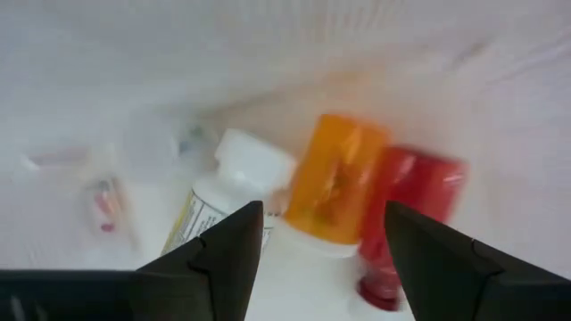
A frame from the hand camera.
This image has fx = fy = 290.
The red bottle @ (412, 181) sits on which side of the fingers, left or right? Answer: right
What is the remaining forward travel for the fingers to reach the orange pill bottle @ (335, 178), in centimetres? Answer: around 4.8 centimetres
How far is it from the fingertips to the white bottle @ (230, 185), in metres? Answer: around 0.060 metres
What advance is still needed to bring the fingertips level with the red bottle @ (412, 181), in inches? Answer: around 1.8 inches
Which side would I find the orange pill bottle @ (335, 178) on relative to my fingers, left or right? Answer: right
